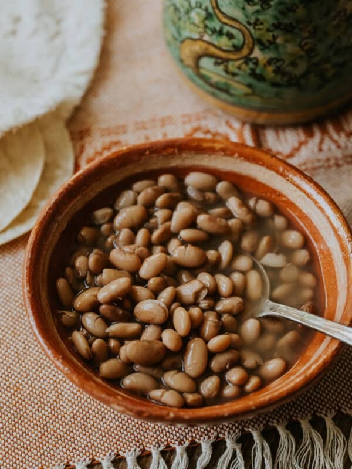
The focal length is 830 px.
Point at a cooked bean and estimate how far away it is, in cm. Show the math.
Pixel: (145, 352)
Endpoints: (126, 352), (165, 352)
Size in pixels = 165 - 126 = 39 px
Physical size ~ 1.6 cm
Depth = focal length * physical size / size in pixels = 830 * 1.6 / 39 = 34.1 cm
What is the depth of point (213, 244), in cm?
37.9
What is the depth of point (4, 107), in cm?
42.4
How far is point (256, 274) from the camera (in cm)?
36.5
